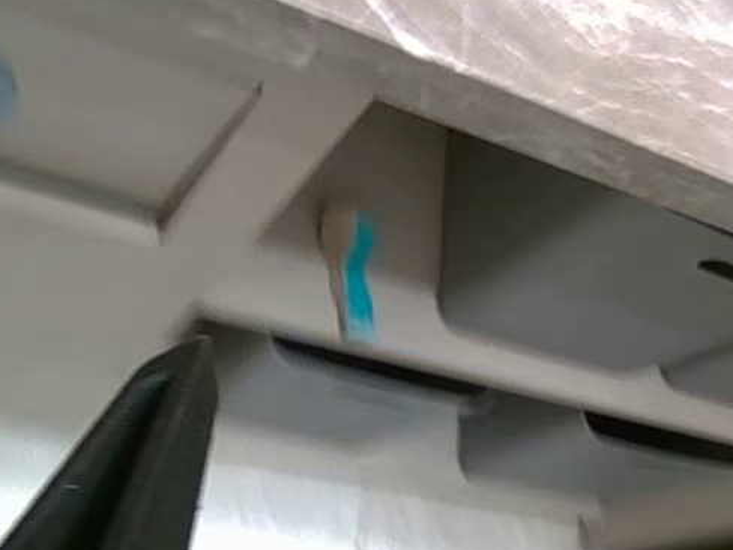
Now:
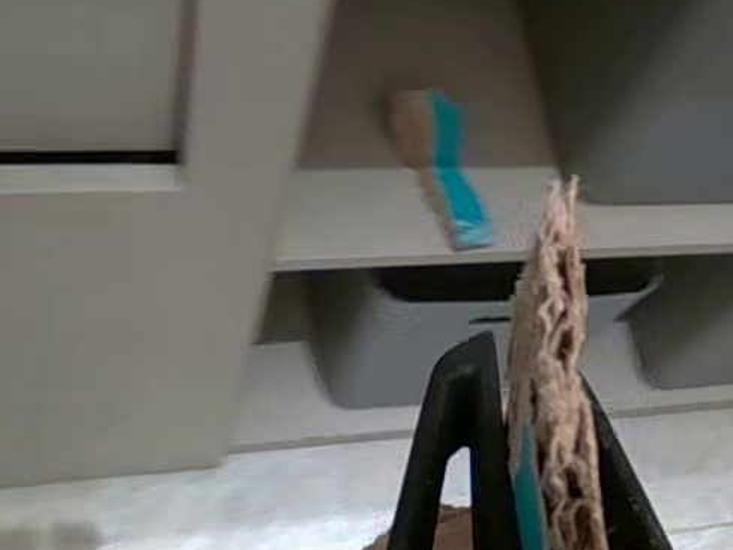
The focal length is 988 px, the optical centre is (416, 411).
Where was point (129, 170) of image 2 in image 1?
[125, 224]
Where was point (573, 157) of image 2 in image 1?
[449, 295]
